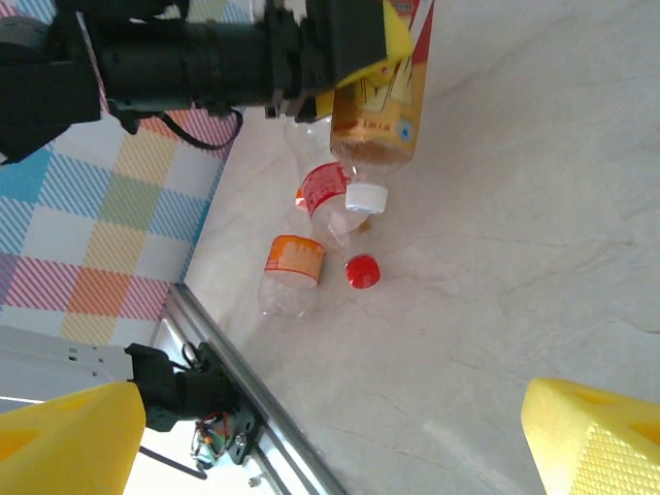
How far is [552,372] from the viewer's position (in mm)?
264

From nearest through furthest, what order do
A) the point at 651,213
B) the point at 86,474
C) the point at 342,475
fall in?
the point at 86,474
the point at 651,213
the point at 342,475

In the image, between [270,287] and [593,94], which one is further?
[270,287]

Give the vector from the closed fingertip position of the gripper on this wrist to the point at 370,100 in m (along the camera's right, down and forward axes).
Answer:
(0.030, -0.138, 0.188)

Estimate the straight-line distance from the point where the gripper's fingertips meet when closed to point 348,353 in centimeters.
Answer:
32.0

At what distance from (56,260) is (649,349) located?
77.0 centimetres

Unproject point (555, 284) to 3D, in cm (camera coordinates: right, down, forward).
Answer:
(15.7, 2.4, 27.4)

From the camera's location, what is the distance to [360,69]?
0.821 ft

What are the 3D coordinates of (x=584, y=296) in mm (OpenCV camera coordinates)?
(168, 31, 260)

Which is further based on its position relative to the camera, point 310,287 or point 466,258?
point 310,287

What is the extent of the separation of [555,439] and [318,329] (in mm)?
370

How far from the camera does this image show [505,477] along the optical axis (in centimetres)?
27.0

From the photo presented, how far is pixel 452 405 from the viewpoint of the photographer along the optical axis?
311 millimetres

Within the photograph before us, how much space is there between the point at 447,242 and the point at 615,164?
13.0cm

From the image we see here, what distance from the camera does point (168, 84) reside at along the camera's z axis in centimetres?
25.8

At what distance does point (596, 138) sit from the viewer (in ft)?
0.90

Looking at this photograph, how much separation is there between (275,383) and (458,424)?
0.24 m

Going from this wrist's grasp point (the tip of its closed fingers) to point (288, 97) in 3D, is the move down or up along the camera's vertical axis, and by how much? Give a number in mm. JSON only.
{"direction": "up", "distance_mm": 136}

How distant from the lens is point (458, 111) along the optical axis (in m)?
0.37

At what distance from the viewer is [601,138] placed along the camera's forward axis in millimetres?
273

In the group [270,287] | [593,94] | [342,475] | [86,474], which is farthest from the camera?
[270,287]

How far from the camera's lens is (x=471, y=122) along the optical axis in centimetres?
35.5

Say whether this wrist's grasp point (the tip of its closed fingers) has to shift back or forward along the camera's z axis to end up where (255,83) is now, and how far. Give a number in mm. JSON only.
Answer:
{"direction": "forward", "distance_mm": 177}

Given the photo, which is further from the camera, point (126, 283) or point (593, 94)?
point (126, 283)

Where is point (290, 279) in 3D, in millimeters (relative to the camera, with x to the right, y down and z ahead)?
(-37, 33, 427)

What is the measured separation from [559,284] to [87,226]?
69.7 centimetres

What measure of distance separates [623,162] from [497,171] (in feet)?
0.28
